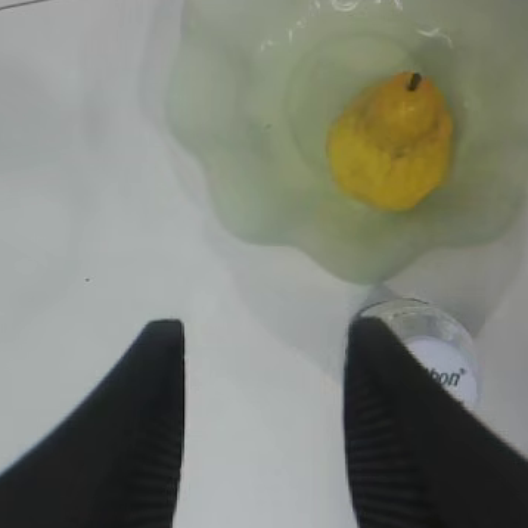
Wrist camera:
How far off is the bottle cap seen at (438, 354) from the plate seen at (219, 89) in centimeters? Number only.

23.1

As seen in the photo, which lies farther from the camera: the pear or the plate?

plate

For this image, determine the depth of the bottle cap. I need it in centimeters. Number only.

24.2

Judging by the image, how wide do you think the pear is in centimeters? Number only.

7.5

